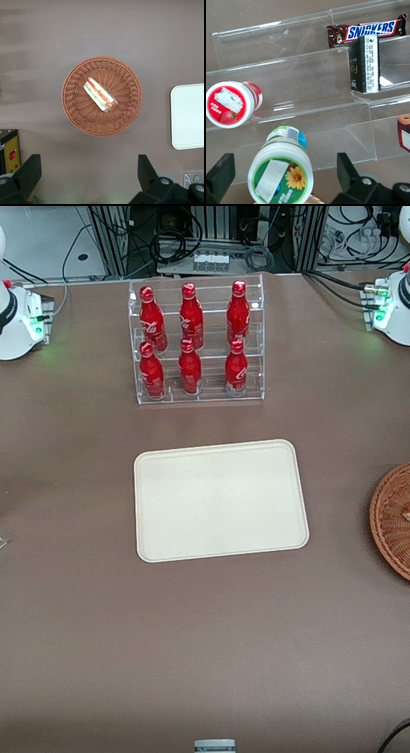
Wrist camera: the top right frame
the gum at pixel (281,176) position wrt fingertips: 0.3 centimetres to the left, then 1.2 centimetres down, then 1.4 centimetres back
